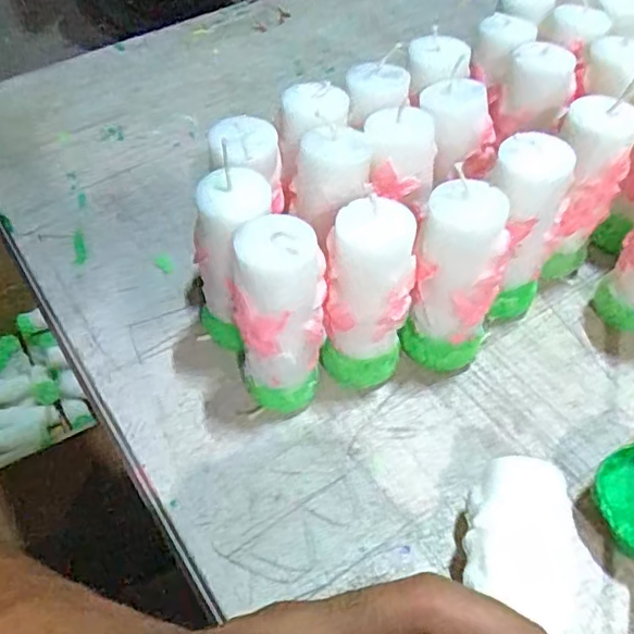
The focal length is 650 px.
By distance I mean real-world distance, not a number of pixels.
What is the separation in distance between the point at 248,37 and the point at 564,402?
0.46 metres

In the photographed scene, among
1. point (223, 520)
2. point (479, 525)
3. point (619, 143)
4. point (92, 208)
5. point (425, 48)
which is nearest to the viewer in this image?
point (479, 525)

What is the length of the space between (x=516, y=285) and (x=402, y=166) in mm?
97

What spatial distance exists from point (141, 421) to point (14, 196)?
0.795 feet

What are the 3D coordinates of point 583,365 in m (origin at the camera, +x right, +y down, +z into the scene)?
(0.149, 0.027, 0.373)

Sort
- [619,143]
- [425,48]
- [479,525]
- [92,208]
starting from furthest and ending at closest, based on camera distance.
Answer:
[92,208] → [425,48] → [619,143] → [479,525]

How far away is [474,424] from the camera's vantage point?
348 mm

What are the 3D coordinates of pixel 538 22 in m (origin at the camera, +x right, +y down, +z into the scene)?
(0.144, -0.192, 0.428)

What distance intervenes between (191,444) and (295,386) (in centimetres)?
6.4

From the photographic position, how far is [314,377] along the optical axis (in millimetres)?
339

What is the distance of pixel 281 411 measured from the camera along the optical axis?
0.35m

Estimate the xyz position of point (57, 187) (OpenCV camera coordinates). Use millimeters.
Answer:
(-198, -98, 478)

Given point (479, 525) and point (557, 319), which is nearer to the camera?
point (479, 525)

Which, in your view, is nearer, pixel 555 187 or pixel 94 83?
pixel 555 187

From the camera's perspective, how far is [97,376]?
0.37m

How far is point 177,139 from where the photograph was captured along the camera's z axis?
0.51 m

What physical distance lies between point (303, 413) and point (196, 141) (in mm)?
260

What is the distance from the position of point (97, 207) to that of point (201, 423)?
205 millimetres

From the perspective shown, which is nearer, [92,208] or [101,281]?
[101,281]

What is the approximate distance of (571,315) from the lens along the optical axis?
1.297ft

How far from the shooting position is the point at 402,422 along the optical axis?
0.35 metres

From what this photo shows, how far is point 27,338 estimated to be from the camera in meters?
1.20

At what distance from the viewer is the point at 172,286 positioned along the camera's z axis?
16.02 inches
